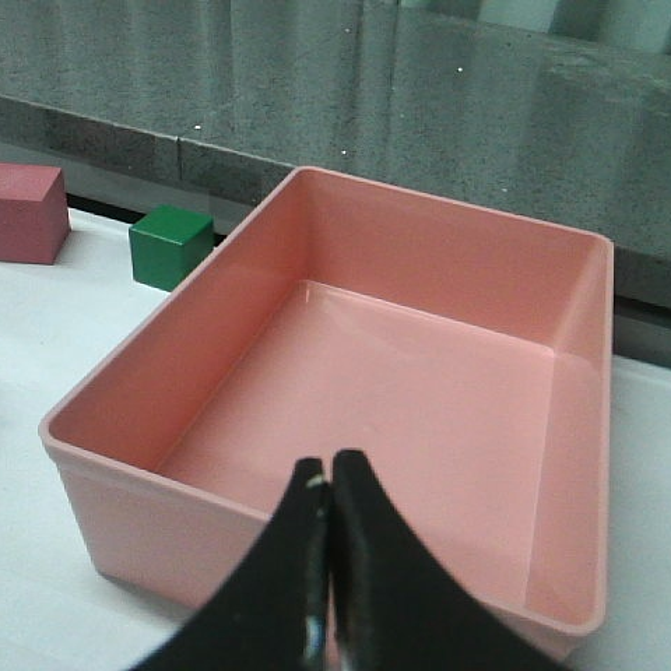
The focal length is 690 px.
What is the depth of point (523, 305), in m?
0.531
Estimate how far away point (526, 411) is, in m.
0.481
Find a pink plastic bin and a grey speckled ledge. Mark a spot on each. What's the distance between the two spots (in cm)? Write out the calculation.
Pink plastic bin: pixel (421, 332), depth ≈ 54.1 cm
Grey speckled ledge: pixel (645, 150), depth ≈ 66.5 cm
Gap across the image ≈ 28.7 cm
Depth gap = 66.5 − 54.1 = 12.4 cm
Distance = √(gap across the image² + depth gap²) = √(28.7² + 12.4²) = 31.3 cm
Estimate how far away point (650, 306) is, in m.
0.522
